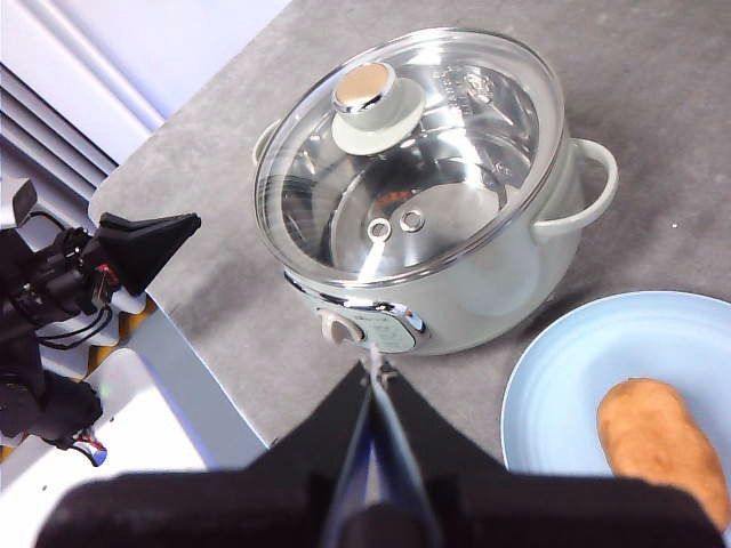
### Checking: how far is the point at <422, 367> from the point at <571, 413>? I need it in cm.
My estimate is 12.1 cm.

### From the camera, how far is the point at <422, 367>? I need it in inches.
Estimated at 16.9 in.

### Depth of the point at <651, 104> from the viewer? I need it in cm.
It's 47.0 cm away.

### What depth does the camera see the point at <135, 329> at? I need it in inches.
The depth is 63.4 in.

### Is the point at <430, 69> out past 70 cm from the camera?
no

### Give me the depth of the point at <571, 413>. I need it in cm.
Estimated at 36.0 cm.

